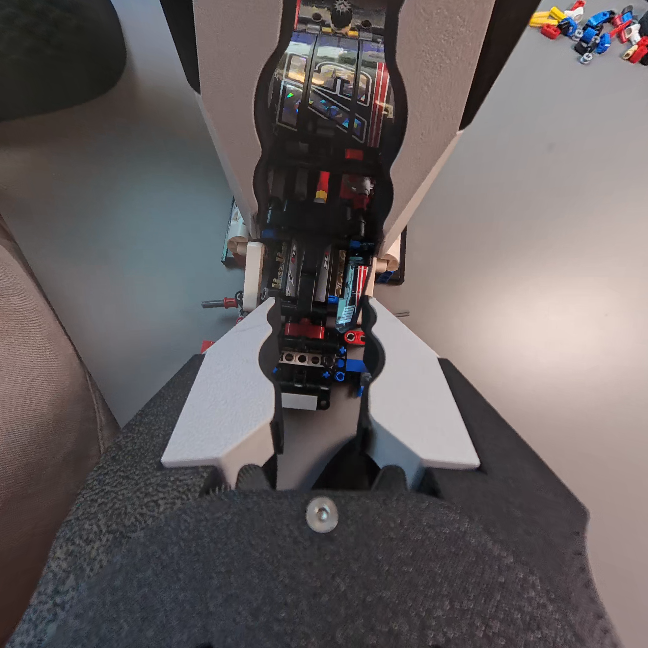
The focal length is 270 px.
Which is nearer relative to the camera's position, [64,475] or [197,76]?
[197,76]

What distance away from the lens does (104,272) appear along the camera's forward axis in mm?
189

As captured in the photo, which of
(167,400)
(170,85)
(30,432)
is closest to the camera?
(167,400)

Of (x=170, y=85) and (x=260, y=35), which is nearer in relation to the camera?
(x=260, y=35)

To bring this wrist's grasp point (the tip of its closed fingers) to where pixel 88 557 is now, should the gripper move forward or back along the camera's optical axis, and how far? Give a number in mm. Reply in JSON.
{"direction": "back", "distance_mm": 105}

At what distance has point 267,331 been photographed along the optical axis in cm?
10.5

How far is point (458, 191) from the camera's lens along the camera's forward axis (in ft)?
0.70

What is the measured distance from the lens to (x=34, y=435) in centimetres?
13.1

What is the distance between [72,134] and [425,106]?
0.26m

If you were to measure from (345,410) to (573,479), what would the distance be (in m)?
0.16

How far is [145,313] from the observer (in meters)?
0.18

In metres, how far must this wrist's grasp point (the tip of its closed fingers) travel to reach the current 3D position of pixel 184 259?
0.11

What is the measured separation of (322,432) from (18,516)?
0.476ft

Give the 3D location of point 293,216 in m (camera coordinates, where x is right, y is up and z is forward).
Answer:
(-0.016, 0.058, 0.145)

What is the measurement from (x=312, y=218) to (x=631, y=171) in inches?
10.89

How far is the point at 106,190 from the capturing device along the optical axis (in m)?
0.20

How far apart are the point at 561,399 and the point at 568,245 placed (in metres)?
0.12

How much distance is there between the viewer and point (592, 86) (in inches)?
9.26

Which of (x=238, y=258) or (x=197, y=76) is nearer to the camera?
(x=197, y=76)

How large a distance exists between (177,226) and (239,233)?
0.08 meters

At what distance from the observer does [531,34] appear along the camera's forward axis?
0.24 metres

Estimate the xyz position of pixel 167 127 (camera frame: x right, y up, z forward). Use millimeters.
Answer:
(-121, 153, 211)

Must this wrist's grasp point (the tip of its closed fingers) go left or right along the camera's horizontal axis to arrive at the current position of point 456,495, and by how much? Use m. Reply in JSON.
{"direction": "right", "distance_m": 0.027}

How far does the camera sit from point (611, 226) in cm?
21.2

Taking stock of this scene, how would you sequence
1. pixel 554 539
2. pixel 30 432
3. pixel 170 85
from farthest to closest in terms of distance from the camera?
pixel 170 85 → pixel 30 432 → pixel 554 539

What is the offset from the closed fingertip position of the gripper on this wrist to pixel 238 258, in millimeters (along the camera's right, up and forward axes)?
(-56, 29, 25)

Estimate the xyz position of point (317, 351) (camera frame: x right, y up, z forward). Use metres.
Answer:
(-0.004, -0.016, 0.157)
